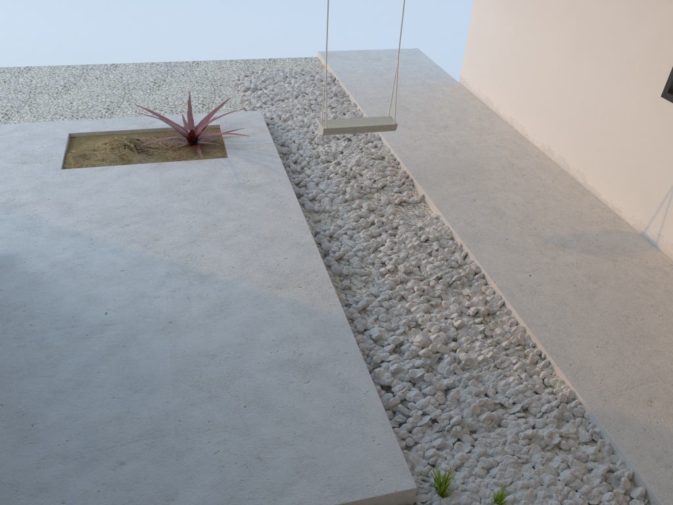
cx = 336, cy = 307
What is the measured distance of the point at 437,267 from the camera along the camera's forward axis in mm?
3072

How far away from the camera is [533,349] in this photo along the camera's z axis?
2.64m

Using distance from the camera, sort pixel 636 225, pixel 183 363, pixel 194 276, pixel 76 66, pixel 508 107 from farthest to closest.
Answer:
pixel 76 66 → pixel 508 107 → pixel 636 225 → pixel 194 276 → pixel 183 363

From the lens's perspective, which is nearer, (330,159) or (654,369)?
(654,369)

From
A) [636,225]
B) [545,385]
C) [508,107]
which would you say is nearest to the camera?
[545,385]

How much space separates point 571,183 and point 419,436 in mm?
2440

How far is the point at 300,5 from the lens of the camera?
401 inches

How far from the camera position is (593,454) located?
7.18 ft

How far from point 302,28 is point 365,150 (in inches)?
231

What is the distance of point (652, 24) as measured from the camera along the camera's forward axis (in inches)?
123

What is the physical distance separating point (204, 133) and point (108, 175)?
871 millimetres

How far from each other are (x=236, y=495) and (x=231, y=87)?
4.13m

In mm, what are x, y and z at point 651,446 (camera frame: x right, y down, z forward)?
(1193, 528, 2197)

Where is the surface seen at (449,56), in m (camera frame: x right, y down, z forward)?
(1.62, -3.58, 8.27)

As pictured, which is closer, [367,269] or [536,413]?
[536,413]

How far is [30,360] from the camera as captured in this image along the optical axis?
232cm

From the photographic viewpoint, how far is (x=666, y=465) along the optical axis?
7.00ft

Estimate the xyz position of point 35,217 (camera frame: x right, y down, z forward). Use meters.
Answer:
(-1.62, -0.49, 3.13)

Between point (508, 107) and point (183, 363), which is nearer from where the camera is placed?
point (183, 363)

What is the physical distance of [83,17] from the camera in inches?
353

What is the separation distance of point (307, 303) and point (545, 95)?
2606 mm

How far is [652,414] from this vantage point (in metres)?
2.32

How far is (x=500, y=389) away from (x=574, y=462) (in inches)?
16.2
